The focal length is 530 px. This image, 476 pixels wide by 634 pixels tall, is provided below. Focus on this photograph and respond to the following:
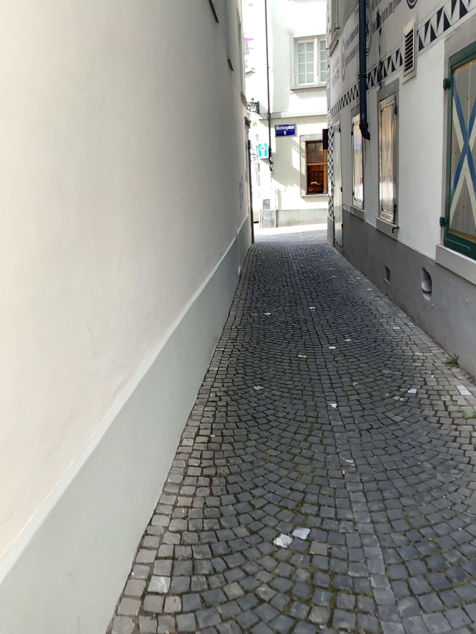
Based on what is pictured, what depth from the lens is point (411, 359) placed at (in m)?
4.55

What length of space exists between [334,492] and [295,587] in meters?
0.70

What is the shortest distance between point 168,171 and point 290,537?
223 centimetres

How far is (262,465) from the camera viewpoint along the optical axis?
118 inches

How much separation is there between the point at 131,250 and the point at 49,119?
936 mm

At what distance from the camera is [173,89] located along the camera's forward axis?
3.52 meters

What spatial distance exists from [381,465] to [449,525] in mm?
577

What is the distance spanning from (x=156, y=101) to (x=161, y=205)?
59 cm

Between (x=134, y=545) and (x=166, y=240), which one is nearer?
(x=134, y=545)

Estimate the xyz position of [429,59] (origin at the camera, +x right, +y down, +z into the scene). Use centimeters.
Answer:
(166, -217, 454)

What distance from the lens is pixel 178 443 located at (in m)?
3.21

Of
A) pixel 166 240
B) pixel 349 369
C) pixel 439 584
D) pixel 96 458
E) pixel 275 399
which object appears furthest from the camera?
pixel 349 369

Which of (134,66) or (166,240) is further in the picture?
(166,240)

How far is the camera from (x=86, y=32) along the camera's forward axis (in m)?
1.90

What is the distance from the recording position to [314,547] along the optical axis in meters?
2.32

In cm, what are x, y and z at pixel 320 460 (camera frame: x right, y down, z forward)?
(48, 87, 305)

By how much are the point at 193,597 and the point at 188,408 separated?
1.63 metres

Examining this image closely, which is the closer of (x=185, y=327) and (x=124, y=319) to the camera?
(x=124, y=319)

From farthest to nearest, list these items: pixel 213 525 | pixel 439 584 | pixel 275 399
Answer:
1. pixel 275 399
2. pixel 213 525
3. pixel 439 584

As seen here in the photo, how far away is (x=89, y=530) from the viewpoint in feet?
5.79

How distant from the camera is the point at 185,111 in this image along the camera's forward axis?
4.05m

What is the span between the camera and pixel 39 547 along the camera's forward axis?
1418 mm

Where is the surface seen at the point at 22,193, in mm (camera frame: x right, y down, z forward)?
(-574, -313, 1405)
